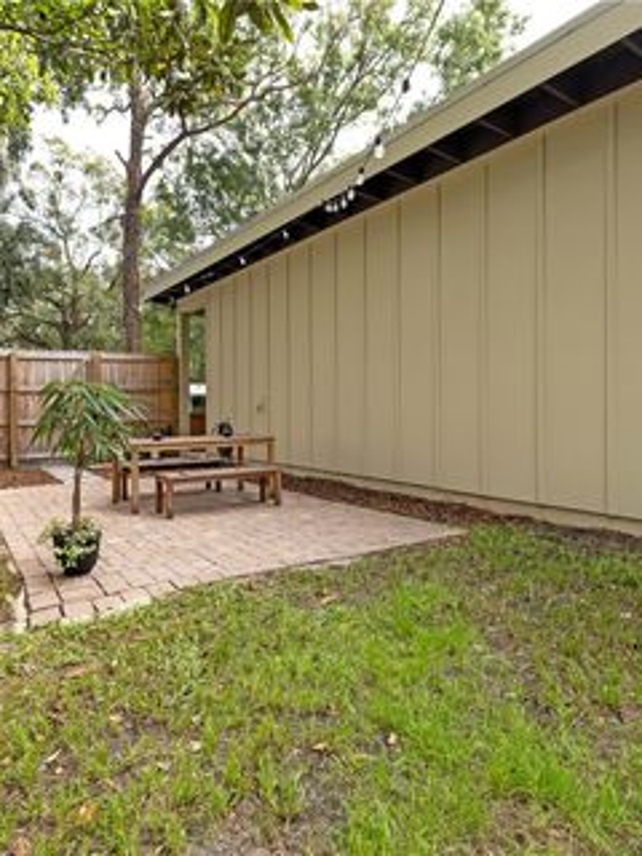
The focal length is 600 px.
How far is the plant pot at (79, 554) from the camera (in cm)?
376.2
